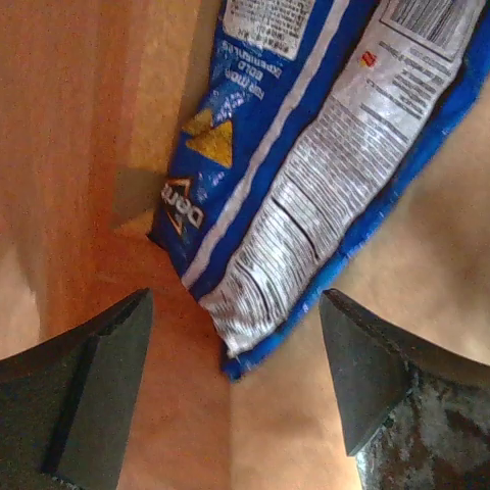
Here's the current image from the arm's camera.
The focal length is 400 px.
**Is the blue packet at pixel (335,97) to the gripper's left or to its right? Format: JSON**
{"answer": "right"}

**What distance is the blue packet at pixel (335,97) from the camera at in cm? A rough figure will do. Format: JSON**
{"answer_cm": 21}

